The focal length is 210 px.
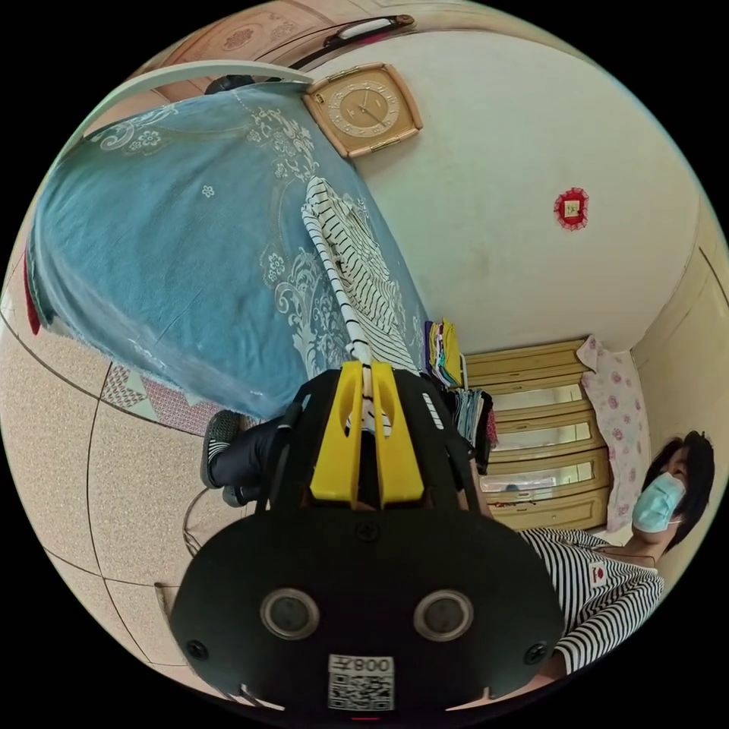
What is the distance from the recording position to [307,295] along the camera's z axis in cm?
43.4

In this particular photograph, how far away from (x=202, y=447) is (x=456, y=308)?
1.926 meters

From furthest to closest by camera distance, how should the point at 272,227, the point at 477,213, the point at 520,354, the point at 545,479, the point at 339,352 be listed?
the point at 520,354 → the point at 545,479 → the point at 477,213 → the point at 339,352 → the point at 272,227

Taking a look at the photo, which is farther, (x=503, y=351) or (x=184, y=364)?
(x=503, y=351)

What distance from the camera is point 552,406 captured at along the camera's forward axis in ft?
5.426

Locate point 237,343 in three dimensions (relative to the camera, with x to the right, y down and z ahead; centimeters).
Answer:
(-19.6, -4.1, 28.3)

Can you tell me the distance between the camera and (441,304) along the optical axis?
1.667 m

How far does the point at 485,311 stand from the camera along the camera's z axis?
1.661 m

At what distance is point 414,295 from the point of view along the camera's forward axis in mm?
1414

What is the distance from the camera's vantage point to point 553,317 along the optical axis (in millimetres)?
1538

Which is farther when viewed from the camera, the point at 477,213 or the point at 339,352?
the point at 477,213

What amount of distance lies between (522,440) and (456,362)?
1.127 m

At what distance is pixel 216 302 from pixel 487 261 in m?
1.549

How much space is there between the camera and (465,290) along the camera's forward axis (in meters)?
1.485

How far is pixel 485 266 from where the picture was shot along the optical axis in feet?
4.093

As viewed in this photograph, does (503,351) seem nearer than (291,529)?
No

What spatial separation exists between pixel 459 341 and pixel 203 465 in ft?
7.498

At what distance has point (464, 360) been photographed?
2168 millimetres

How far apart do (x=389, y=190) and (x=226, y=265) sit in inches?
41.58

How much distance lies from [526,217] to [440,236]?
1.849 feet

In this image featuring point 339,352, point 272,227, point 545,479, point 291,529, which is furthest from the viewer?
point 545,479

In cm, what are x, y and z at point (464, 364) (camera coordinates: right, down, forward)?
(103.2, -7.6, 214.3)

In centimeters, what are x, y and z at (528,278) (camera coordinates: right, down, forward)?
(120.8, -69.5, 123.5)
